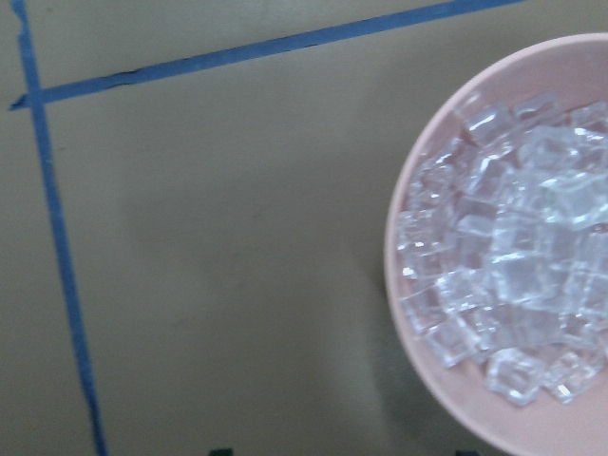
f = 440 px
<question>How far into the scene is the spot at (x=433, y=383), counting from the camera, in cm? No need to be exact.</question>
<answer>20</answer>
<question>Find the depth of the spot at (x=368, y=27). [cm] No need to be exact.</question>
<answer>30</answer>
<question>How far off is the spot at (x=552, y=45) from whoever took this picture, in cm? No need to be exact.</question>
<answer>20</answer>
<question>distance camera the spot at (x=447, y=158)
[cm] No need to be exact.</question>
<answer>26</answer>
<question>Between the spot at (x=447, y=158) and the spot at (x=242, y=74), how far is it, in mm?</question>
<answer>148</answer>
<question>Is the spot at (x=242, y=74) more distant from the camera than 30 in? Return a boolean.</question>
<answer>false</answer>
